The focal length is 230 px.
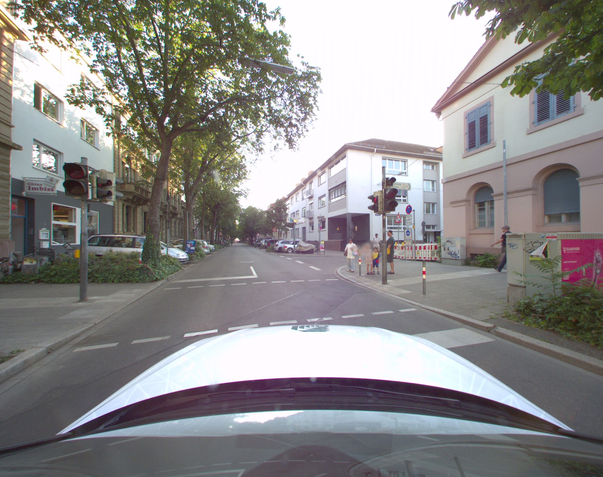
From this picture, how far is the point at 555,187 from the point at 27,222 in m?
22.5

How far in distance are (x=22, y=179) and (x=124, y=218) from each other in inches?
370

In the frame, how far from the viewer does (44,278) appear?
7.39 m

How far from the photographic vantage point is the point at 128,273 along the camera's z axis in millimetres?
7993

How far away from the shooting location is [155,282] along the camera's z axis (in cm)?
806

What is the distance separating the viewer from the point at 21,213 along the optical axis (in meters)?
11.4

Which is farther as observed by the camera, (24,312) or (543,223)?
(543,223)

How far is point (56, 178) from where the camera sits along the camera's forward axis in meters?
12.4

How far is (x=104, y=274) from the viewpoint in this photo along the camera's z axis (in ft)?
25.6

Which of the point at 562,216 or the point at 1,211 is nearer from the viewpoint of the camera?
the point at 562,216

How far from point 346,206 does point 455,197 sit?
40.0ft

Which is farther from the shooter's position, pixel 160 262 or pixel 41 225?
pixel 41 225

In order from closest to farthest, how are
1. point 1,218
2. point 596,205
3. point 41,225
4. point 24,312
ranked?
point 24,312 → point 596,205 → point 1,218 → point 41,225

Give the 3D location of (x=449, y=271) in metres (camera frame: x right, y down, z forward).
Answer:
(6.26, 1.35, 9.53)

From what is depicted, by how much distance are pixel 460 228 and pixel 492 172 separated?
2845mm

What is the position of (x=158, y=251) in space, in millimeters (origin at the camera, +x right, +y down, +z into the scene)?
(-5776, 507, 9442)

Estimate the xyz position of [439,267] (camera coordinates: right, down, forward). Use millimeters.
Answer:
(6455, 1331, 10534)

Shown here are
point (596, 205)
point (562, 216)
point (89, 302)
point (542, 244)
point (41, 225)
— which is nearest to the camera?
point (542, 244)

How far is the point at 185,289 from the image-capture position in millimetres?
7251

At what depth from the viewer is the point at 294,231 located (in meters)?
45.1

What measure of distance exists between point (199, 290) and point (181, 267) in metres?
5.14

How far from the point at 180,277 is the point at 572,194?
15.1 meters

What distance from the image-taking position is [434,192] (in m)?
26.3
